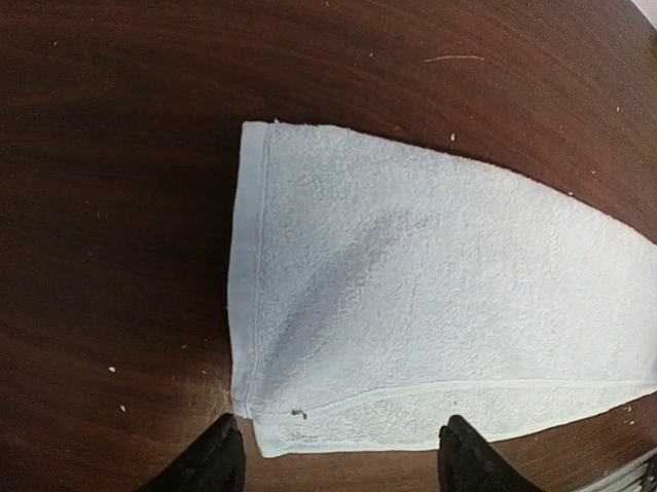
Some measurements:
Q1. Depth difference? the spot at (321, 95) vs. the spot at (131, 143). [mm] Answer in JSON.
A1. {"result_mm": 26}

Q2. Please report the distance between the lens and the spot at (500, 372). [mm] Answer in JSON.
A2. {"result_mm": 201}

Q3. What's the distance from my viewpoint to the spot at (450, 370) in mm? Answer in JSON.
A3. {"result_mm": 191}

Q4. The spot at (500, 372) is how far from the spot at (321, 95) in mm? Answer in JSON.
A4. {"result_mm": 206}

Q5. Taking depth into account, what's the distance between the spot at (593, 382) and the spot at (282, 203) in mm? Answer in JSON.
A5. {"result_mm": 307}

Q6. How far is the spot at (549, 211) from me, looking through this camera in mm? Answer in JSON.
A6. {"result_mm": 207}

